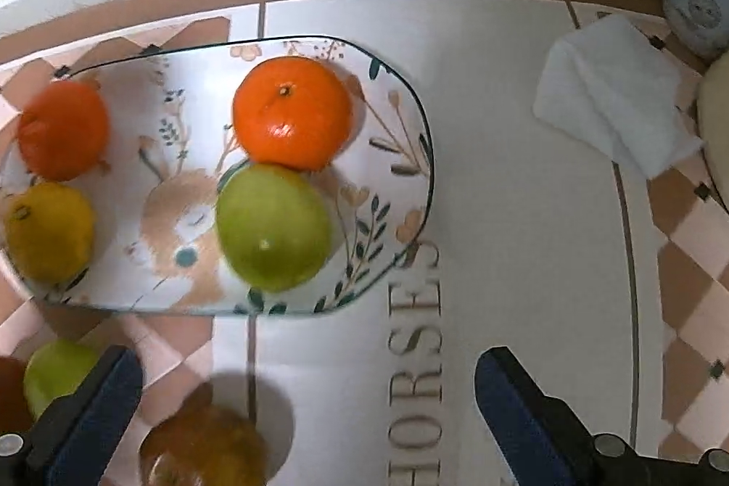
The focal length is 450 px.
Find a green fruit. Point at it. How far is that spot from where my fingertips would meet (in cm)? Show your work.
Where the fingertips would meet: at (310, 350), depth ~ 12.9 cm
Green fruit: at (273, 226), depth ~ 19.5 cm
Forward = object depth - fingertip depth = 19.5 - 12.9 = 6.6 cm
Right of the fingertips ~ -1.5 cm
Down from the fingertips ~ -3.7 cm
Total distance = sqrt(forward**2 + right**2 + down**2) = sqrt(6.6**2 + (-1.5)**2 + (-3.7)**2) = 7.7 cm
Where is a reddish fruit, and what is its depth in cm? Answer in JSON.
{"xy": [204, 470], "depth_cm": 17.7}
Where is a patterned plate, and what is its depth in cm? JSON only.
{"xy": [382, 141], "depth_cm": 24.2}
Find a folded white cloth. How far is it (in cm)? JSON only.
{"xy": [611, 93], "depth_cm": 22.8}
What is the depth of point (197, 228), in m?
0.252
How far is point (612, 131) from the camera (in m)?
0.228
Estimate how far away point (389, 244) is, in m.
0.218
